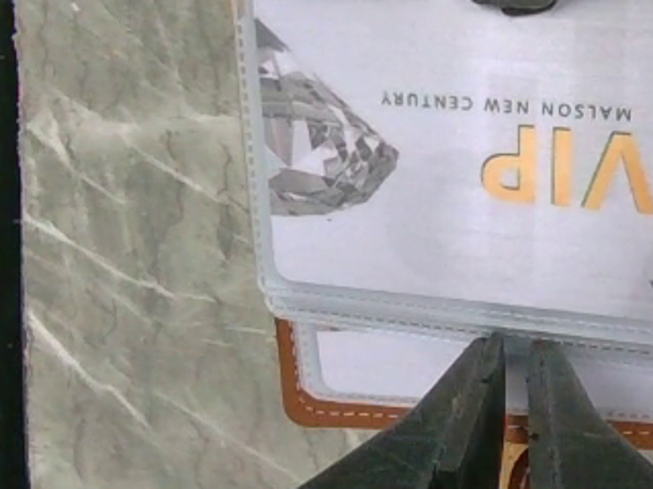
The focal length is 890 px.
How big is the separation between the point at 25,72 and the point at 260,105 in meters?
0.056

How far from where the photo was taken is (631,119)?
0.398 ft

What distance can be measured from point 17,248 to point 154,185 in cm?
3.5

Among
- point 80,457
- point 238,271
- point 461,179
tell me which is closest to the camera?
point 461,179

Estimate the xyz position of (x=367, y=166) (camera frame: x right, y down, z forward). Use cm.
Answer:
(0.7, -1.2, 14.2)

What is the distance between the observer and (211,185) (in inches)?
6.80

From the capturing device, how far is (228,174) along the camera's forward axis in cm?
17.1

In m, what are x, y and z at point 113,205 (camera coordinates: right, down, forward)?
(-0.038, -0.007, 0.182)

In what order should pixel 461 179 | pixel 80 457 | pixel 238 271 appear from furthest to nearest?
pixel 80 457, pixel 238 271, pixel 461 179

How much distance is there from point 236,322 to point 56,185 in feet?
0.140

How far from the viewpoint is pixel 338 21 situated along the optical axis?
136mm

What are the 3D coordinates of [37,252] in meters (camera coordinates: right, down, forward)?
(-0.054, 0.002, 0.192)

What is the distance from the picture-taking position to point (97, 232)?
18.6cm

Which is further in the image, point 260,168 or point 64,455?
point 64,455

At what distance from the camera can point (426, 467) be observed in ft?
0.292

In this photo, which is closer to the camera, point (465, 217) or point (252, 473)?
point (465, 217)

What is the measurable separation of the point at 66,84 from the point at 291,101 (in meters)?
0.054

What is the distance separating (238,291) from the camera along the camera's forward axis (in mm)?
178

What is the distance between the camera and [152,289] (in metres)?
0.185

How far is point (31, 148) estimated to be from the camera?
0.185m

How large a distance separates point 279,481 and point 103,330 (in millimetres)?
46

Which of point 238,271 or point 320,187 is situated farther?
point 238,271

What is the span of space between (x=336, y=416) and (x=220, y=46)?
0.070 metres
